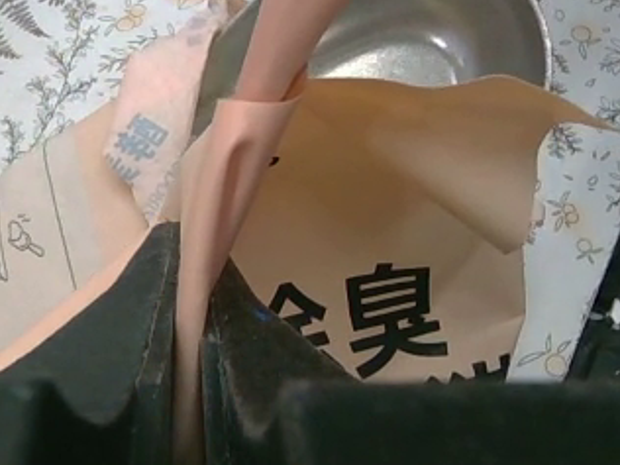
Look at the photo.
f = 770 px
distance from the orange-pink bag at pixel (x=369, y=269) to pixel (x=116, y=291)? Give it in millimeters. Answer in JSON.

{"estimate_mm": 69}

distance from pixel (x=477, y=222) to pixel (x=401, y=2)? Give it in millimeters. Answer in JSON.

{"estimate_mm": 91}

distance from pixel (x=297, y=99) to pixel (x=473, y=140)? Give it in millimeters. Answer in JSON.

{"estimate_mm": 55}

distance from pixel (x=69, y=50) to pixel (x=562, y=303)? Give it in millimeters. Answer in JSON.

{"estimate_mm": 251}

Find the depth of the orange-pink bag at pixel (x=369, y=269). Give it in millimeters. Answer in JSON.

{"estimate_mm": 163}

